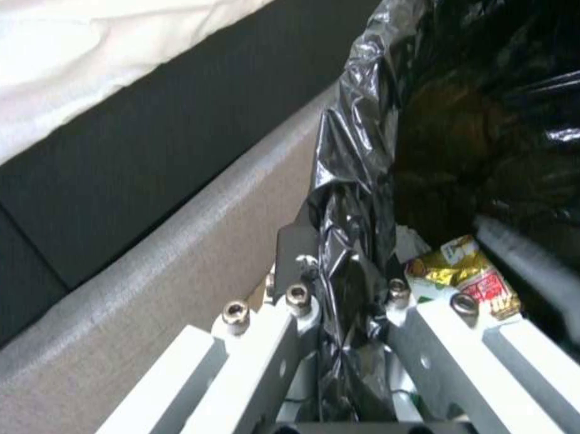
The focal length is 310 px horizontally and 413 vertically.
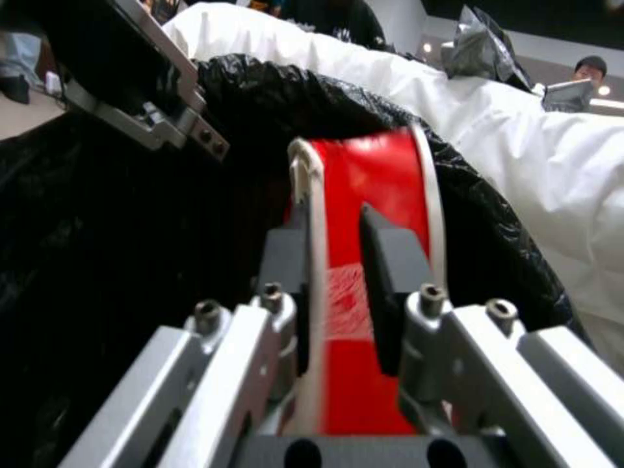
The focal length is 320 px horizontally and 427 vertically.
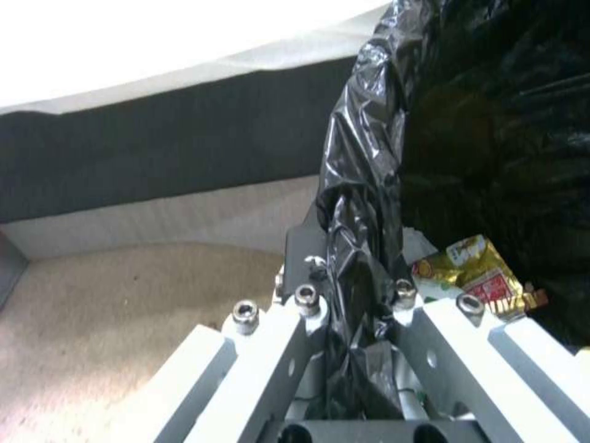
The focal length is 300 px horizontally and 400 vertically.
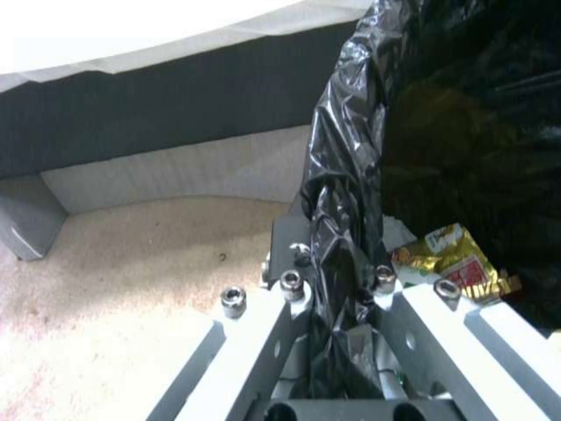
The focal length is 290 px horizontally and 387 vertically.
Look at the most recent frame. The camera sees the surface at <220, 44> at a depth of 15.4 in.
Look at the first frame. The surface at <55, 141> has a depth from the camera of 11.1 in.
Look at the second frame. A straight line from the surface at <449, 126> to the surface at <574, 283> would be 7.8 in long.
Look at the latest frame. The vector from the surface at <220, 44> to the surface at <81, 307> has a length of 19.9 in.
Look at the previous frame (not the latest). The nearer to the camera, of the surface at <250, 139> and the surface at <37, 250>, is the surface at <250, 139>.
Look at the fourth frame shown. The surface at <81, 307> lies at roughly 23.4 in from the camera.
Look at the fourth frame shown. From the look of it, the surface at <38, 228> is 26.6 in from the camera.
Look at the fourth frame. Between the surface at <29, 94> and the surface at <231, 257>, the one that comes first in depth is the surface at <29, 94>.
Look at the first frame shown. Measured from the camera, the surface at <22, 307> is 12.4 in away.
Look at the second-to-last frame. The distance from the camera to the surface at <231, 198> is 21.3 in.
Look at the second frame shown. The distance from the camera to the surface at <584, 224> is 12.8 in.
